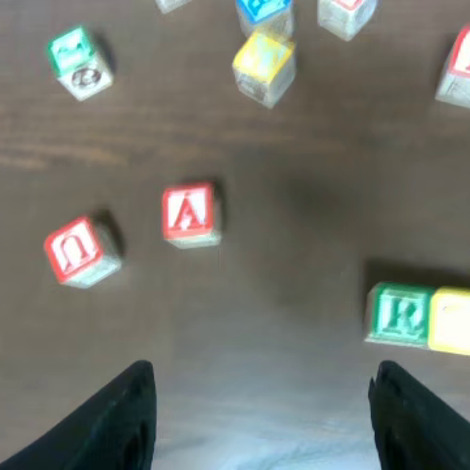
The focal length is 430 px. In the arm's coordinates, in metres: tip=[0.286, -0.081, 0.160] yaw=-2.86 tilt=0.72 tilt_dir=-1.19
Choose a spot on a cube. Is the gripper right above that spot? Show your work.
Cube: pixel (191, 213)
Spot straight below the gripper: (283, 361)
Gap right in the picture ≈ -0.054 m
Gap up in the picture ≈ 0.085 m
Picture right, in the arm's axes = (cos(yaw), sin(yaw)) = (cos(-2.86), sin(-2.86)) = (-0.961, -0.278)
Picture up, in the arm's axes = (-sin(yaw), cos(yaw)) = (0.278, -0.961)
Move = gap right × picture right + gap up × picture up = -0.054 × (-0.961, -0.278) + 0.085 × (0.278, -0.961) = (0.076, -0.067) m
Goal = tip + move = (0.286, -0.081) + (0.076, -0.067) = (0.362, -0.148) m
Length of the move = √(0.076² + (-0.067)²) = 0.101 m
Lined up (within 0.02 m)? 0.101 ≥ 0.02, so no
